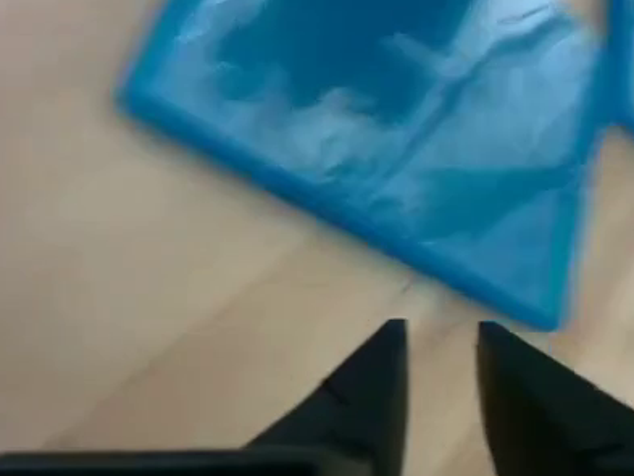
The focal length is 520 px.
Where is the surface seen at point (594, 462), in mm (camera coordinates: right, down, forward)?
(29, 24, 51)

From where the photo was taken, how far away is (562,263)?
0.243m

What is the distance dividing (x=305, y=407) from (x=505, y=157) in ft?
0.649

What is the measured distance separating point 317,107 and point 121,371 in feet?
0.361

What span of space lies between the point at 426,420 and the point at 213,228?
0.405 feet

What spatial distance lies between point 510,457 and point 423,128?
163mm

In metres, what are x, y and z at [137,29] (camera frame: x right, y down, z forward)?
(-0.055, -0.065, 0.176)

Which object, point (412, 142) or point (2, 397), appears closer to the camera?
point (2, 397)

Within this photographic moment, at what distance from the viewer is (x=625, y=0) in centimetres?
29.7

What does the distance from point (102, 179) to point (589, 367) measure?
0.800 feet

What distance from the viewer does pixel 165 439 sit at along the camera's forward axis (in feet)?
0.551

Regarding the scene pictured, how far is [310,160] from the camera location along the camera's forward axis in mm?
193

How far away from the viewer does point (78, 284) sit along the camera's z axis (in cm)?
15.9

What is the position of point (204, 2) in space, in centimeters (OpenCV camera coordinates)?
(-3.6, -7.8, 18.2)

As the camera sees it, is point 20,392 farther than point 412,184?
No

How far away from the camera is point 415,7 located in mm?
221

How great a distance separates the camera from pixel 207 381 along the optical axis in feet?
0.584

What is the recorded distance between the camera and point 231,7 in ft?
0.613

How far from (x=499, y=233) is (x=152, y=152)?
146mm

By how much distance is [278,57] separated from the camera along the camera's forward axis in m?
0.192
